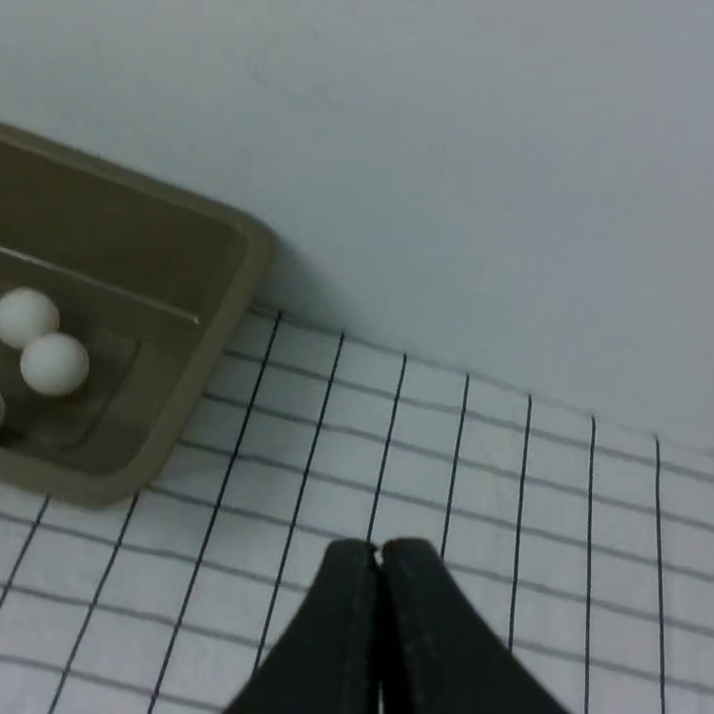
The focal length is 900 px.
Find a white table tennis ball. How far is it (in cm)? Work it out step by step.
Position in the image: (55, 355)
Endpoints: (25, 380), (84, 350)
Size in the image = sqrt((84 - 25)^2 + (380 - 350)^2) = 66 px
Actual size ≈ 3.9 cm
Depth = focal length * actual size / size in the image = 900 * 3.9 / 66 = 53.2 cm
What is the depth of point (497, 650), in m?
0.087
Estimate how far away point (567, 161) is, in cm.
48.6
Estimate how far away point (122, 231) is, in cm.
60.1
